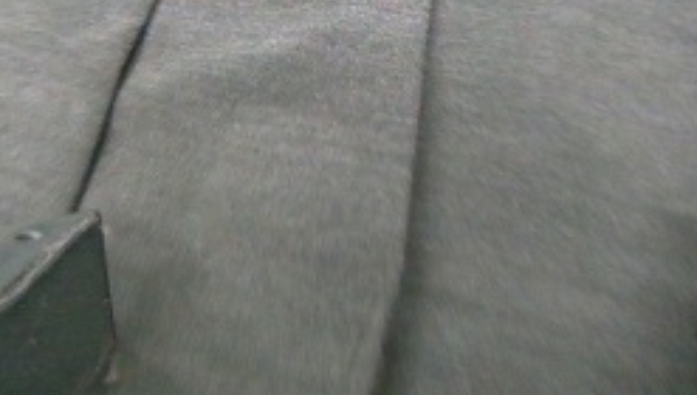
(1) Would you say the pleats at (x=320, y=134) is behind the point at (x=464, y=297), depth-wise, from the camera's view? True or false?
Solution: true
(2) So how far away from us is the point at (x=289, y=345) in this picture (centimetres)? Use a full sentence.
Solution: The point at (x=289, y=345) appears at a camera distance of 9.8cm.
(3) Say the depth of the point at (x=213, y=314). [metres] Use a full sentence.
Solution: The z-distance from the camera to the point at (x=213, y=314) is 0.101m.
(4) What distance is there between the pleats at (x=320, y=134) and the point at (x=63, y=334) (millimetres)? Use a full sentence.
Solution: A string stretched from the pleats at (x=320, y=134) to the point at (x=63, y=334) would measure 64mm.
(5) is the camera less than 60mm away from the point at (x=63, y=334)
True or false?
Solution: false
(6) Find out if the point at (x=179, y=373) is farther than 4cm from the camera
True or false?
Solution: true
